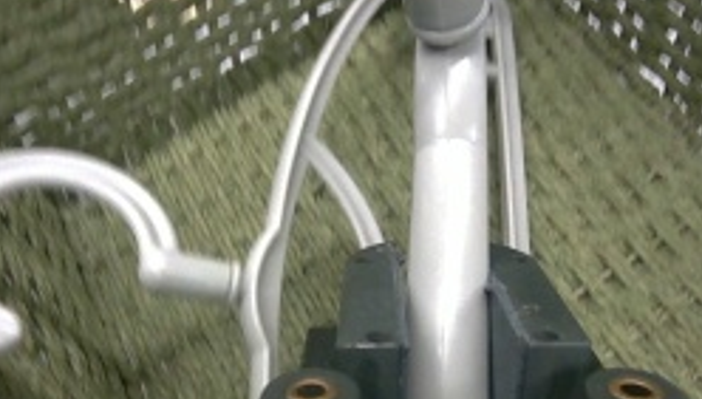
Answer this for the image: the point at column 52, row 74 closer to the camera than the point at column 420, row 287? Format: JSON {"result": false}
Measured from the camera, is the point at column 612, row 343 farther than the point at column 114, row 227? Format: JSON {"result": false}
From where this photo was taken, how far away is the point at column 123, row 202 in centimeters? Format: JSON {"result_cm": 18.0}
